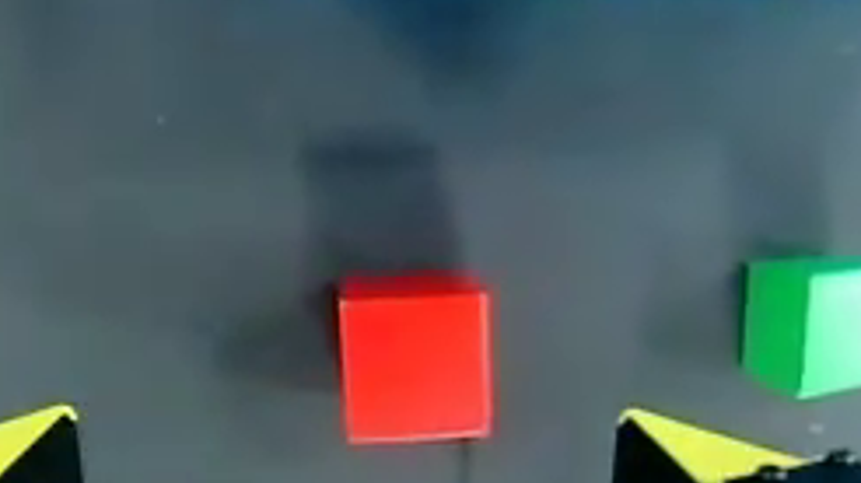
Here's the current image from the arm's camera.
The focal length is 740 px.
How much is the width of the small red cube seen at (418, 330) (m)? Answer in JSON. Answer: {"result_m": 0.028}
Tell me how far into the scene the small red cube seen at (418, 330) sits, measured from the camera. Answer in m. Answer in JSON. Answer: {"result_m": 0.138}
